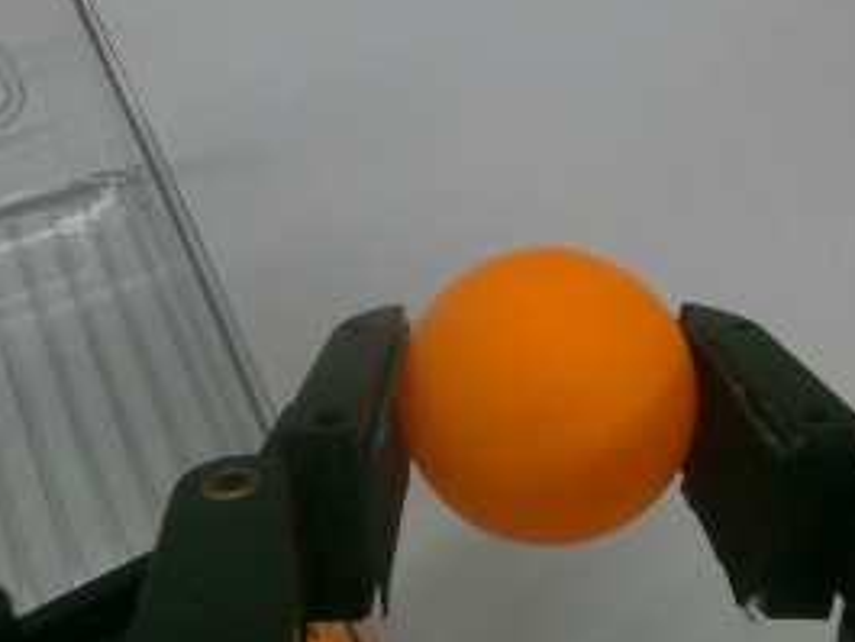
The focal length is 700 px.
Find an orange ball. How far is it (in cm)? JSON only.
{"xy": [546, 398], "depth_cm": 7.8}
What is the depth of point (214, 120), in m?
0.230
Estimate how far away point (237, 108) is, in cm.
23.4
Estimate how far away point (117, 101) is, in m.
0.225
